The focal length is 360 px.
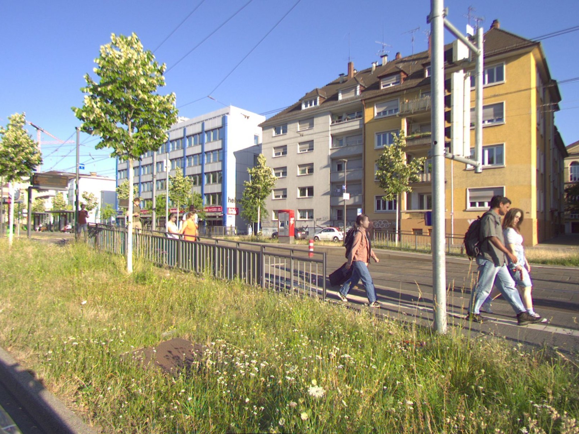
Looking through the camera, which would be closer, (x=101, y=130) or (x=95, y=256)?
(x=101, y=130)

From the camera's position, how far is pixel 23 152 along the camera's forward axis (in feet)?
46.4

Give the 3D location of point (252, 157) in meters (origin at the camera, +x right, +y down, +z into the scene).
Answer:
(-6.09, -9.50, 58.85)

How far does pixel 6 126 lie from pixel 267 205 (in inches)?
1410

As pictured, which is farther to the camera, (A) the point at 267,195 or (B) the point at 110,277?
(A) the point at 267,195

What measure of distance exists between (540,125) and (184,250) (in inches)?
1426

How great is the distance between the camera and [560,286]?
881 centimetres

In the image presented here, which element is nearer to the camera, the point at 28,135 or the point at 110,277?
the point at 110,277

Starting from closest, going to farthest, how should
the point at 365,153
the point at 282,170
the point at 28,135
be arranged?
the point at 28,135 → the point at 365,153 → the point at 282,170

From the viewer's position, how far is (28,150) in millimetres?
14012

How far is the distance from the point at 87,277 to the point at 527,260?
8.51 m

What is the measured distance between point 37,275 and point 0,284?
2.71ft

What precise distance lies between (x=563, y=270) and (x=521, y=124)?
68.9ft

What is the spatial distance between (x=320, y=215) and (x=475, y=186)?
1718cm

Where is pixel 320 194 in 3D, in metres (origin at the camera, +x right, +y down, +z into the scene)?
(3.63, -2.60, 43.48)

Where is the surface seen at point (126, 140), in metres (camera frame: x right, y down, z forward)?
(-3.43, -1.57, 7.39)

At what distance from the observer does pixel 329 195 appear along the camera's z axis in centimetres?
4273

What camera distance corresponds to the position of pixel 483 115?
19.9 ft

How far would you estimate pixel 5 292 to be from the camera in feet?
21.5

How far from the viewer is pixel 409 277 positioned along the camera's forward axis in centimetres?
1001

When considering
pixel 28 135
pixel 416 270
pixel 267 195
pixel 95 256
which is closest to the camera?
pixel 95 256

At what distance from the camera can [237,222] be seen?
56045mm

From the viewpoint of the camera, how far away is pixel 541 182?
33021mm
